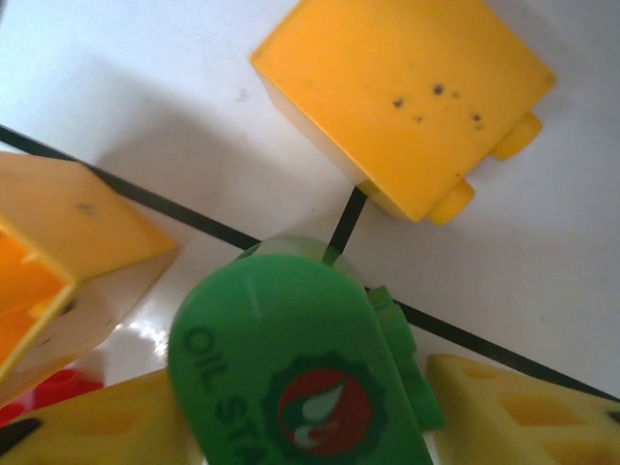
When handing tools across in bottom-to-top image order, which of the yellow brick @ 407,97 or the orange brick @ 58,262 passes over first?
the orange brick

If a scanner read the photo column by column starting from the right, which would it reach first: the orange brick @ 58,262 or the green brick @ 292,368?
the green brick

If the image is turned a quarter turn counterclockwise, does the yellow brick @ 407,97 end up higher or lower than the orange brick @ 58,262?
higher

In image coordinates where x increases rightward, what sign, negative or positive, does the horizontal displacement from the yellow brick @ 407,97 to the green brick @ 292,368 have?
negative

